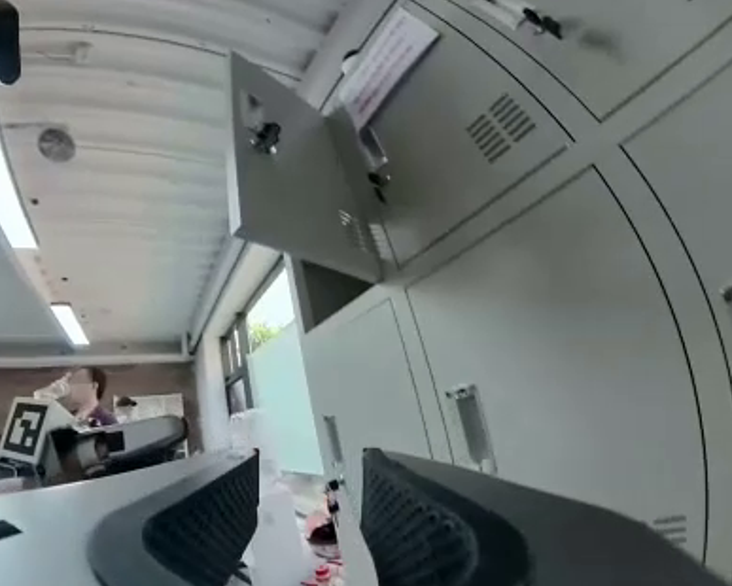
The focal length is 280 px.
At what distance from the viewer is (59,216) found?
54.22 inches

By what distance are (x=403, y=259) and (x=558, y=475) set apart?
0.314 m

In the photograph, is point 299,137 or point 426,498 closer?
point 426,498

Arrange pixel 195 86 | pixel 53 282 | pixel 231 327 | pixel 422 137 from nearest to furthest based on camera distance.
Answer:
pixel 422 137 → pixel 195 86 → pixel 53 282 → pixel 231 327

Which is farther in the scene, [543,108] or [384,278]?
[384,278]

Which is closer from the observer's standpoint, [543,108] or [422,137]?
[543,108]

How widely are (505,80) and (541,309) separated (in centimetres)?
26.2

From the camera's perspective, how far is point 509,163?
0.294m

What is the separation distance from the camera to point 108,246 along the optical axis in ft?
6.137

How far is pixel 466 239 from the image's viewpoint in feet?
1.096

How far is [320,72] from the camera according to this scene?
4.073 feet

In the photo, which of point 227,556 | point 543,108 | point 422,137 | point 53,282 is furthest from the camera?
point 53,282

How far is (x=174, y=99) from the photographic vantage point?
46.52 inches

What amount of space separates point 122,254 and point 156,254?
0.324 meters

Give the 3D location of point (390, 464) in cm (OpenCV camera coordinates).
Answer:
(0.9, 5.4, 8.4)

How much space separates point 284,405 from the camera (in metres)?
2.325

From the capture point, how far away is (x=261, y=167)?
11.50 inches

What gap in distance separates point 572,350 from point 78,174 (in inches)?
94.76

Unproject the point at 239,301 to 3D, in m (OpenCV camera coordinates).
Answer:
(-1.411, 0.087, 2.983)

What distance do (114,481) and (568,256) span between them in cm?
33.8

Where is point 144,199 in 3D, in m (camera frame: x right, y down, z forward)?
(-1.586, -0.724, 1.662)

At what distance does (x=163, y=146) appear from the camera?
139.4 cm

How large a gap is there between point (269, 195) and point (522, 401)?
0.337m
